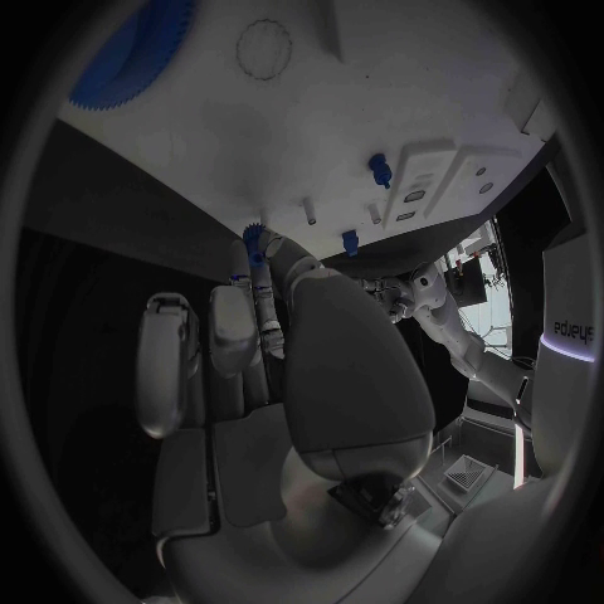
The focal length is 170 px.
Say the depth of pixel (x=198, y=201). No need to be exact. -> approx. 108 mm
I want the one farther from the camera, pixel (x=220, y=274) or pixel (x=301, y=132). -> pixel (x=220, y=274)
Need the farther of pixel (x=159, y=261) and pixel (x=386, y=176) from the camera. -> pixel (x=159, y=261)
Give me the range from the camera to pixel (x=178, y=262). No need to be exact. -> approx. 182 mm
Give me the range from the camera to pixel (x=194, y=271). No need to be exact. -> approx. 219 mm
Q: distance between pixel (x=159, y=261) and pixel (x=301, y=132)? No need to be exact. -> approx. 196 mm
